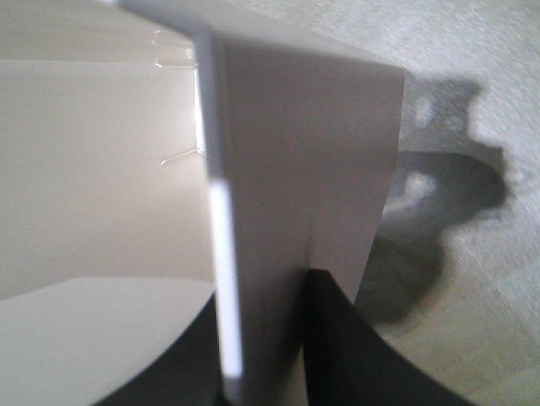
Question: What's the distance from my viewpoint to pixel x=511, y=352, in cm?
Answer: approximately 60.5cm

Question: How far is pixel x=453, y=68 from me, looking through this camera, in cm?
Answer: approximately 60.6cm

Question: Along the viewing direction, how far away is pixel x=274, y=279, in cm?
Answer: approximately 9.2cm

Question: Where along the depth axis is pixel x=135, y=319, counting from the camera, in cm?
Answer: approximately 28.2cm

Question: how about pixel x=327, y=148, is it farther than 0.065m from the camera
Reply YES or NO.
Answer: YES

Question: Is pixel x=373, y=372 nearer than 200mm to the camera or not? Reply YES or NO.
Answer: YES

